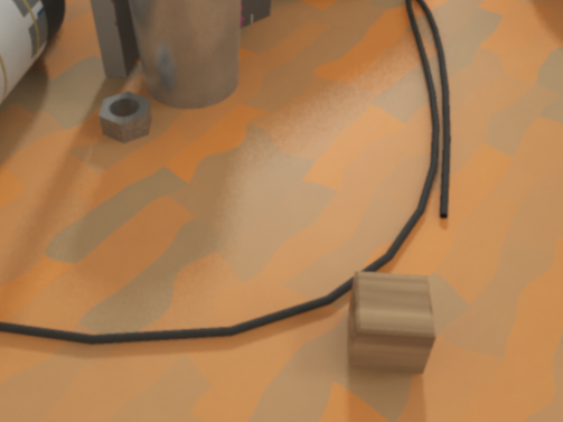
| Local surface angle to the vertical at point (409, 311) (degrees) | 90 degrees |
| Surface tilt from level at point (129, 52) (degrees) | 90 degrees |
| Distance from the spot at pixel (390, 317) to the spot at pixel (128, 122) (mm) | 135 mm |
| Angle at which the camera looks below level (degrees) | 47 degrees |
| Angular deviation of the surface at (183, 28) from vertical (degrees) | 2 degrees |
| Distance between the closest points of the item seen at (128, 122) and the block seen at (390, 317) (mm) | 115 mm |
